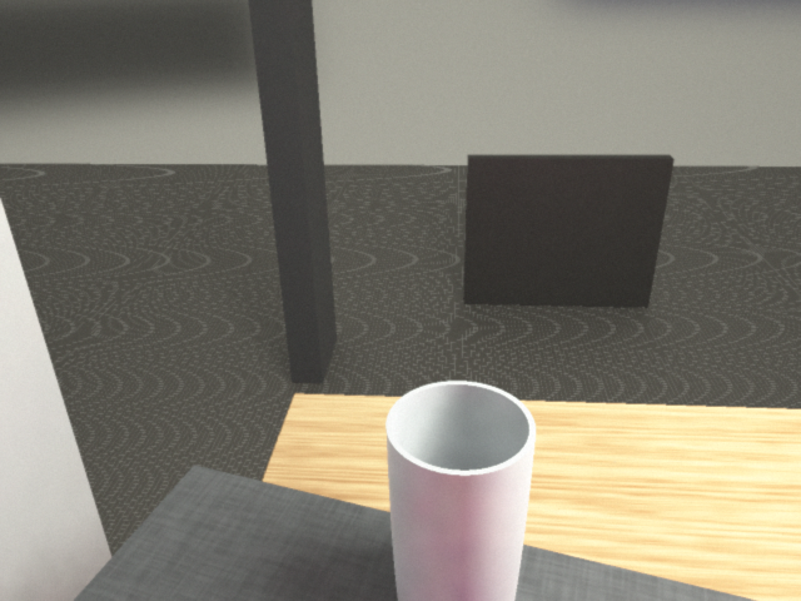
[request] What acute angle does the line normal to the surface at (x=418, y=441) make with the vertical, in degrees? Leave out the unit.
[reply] 89
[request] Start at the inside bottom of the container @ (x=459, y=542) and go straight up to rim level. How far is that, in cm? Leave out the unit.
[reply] 17
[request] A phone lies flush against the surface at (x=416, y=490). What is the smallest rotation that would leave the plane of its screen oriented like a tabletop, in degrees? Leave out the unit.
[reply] 90
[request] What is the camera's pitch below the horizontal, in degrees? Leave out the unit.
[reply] 28
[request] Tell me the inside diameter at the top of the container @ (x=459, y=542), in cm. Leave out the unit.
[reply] 10
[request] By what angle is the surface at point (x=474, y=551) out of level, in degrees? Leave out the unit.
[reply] 89
